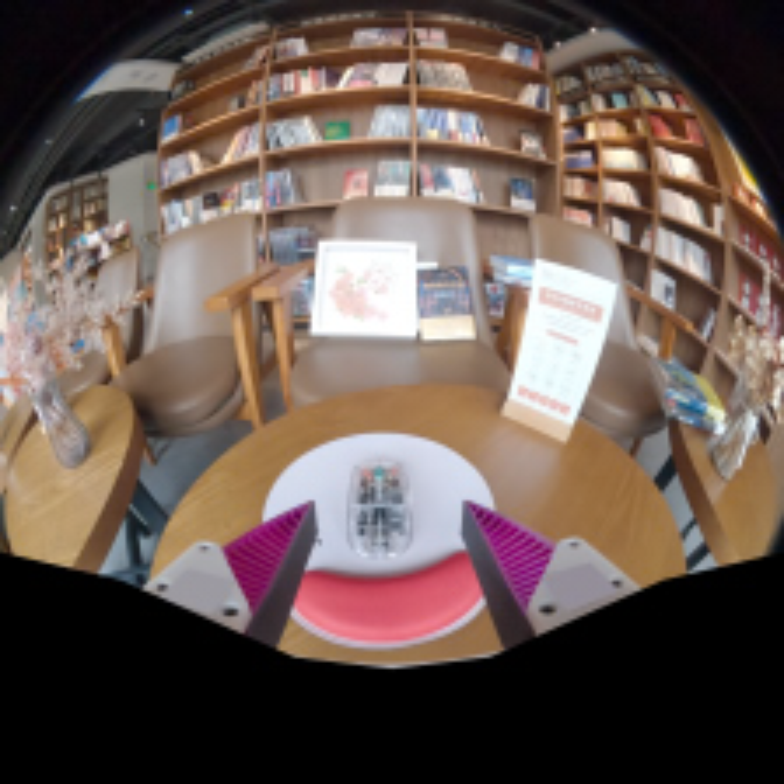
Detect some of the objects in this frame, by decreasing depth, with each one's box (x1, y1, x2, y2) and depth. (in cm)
book: [343, 168, 368, 200]; 161.0 cm
book: [511, 178, 536, 210]; 149.8 cm
brown leather chair: [290, 196, 511, 406]; 86.1 cm
white framed picture: [312, 242, 420, 340]; 85.3 cm
book: [416, 266, 476, 340]; 83.8 cm
brown leather chair: [112, 214, 259, 438]; 69.3 cm
brown leather chair: [528, 214, 665, 441]; 61.0 cm
white menu sign: [504, 259, 616, 441]; 31.0 cm
round wooden side table: [150, 385, 686, 665]; 30.2 cm

